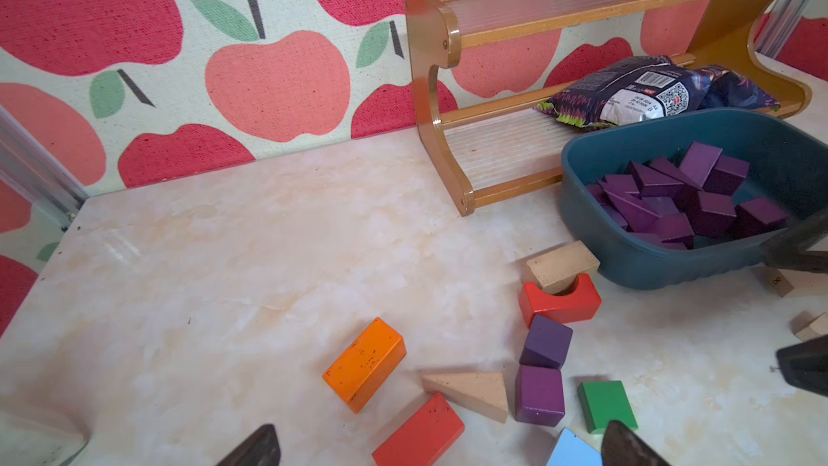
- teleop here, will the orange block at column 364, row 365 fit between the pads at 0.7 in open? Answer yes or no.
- No.
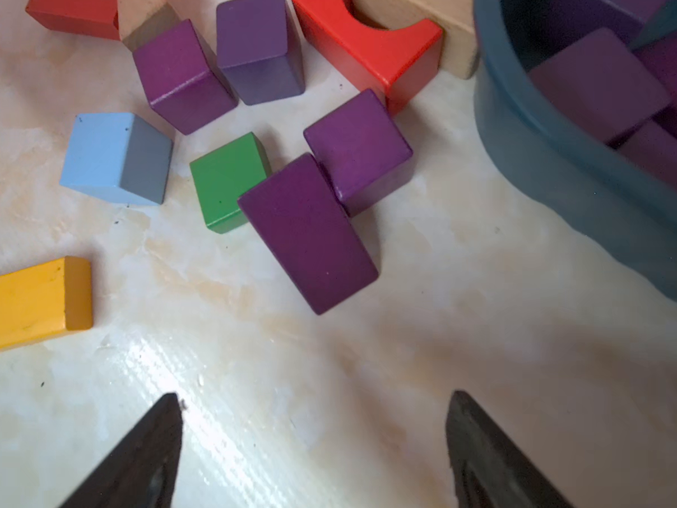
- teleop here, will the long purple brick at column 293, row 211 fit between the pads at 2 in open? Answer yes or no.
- Yes.
